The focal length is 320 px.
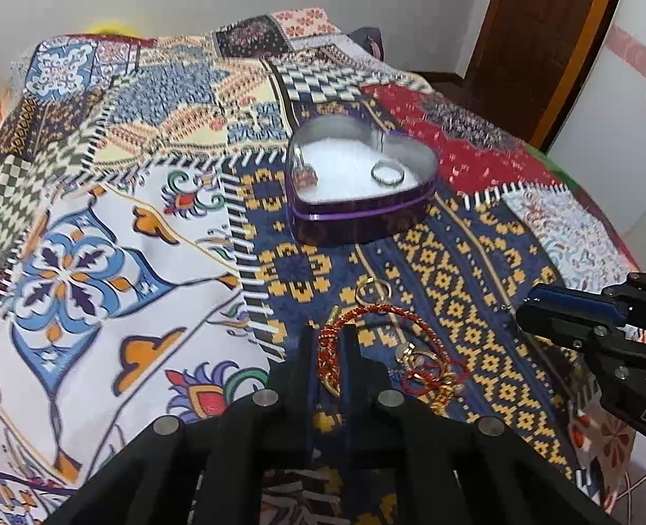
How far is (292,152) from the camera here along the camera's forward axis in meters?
0.192

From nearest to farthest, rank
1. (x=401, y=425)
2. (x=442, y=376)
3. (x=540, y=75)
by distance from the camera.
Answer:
(x=401, y=425)
(x=442, y=376)
(x=540, y=75)

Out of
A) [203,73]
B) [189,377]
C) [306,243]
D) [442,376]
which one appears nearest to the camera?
[189,377]

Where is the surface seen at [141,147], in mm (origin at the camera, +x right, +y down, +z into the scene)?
(-143, -89, 214)

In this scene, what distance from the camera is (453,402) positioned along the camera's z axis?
0.423ft

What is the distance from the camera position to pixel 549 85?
1.235 meters

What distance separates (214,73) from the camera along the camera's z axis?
0.907ft

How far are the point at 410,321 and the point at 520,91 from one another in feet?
6.455

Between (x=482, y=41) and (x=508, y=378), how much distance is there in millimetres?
2177

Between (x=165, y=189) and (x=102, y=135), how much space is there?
0.106m

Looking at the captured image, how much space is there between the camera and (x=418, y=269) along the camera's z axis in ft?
0.579

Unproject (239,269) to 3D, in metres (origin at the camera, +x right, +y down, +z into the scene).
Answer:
(-0.045, 0.004, 0.172)

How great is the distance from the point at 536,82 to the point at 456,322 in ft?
6.233

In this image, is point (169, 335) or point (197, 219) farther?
point (197, 219)

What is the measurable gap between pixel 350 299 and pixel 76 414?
0.460 feet

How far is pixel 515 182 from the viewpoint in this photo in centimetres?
22.7

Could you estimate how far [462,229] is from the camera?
0.194 meters

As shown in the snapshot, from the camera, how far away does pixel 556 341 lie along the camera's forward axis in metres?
0.123

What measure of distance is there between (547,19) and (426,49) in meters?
0.794

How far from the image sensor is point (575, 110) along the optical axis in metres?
0.780

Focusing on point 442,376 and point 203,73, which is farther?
point 203,73

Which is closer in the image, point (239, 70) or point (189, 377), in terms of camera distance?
point (189, 377)

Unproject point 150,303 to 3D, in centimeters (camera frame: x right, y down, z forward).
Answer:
(-8.2, 2.0, 13.7)
